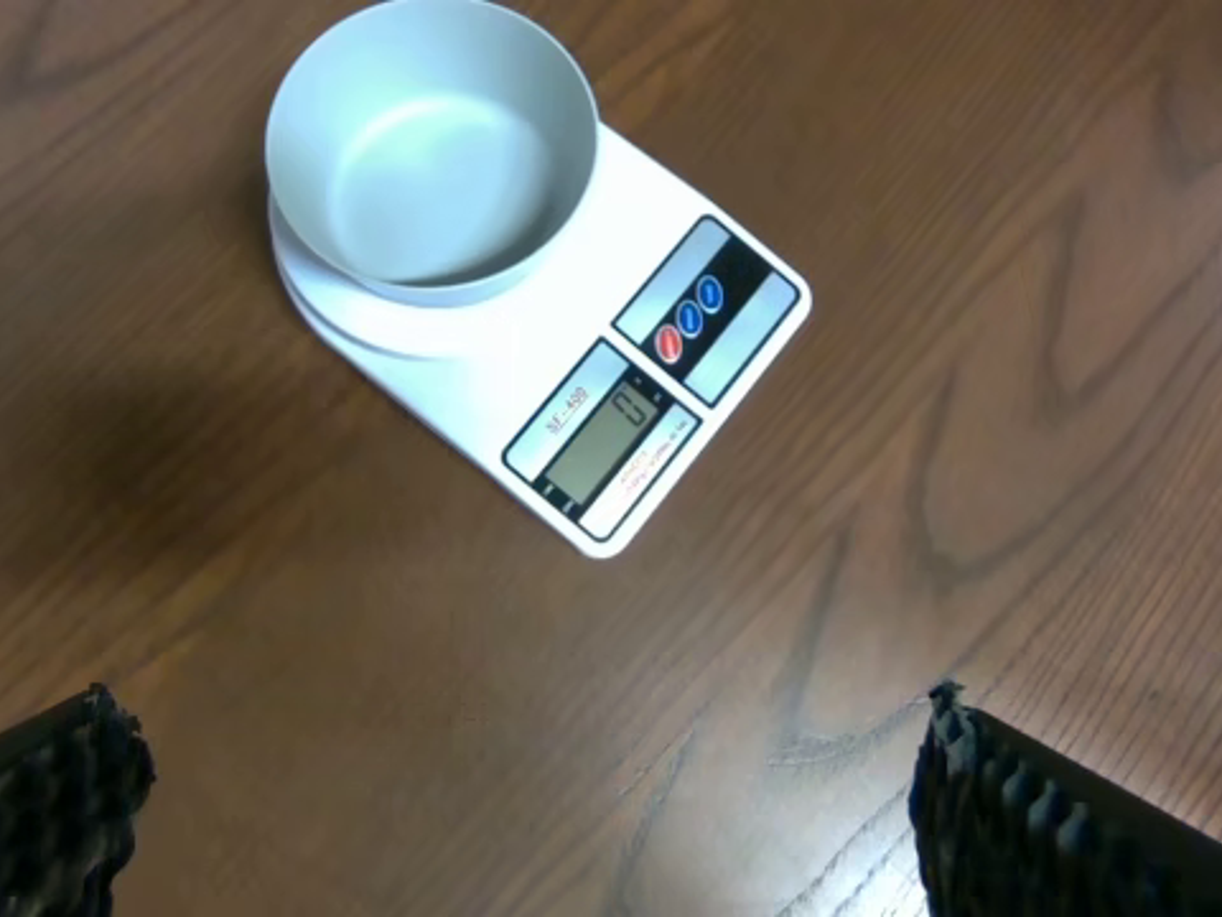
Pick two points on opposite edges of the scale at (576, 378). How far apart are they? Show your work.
Actual span ≈ 15.2 cm
Edge pixels: (416, 413), (633, 147)
Span in pixels = sqrt((633 - 416)^2 + (413 - 147)^2) = 343 px
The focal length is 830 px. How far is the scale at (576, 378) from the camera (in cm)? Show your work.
Distance = focal length * actual span / span in pixels = 830 * 15.2 / 343 = 36.8 cm
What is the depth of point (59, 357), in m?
0.366
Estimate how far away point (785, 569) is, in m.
0.347
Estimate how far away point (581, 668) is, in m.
0.337
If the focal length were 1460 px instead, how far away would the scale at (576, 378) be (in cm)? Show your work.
Distance = focal length * actual span / span in pixels = 1460 * 15.2 / 343 = 64.7 cm
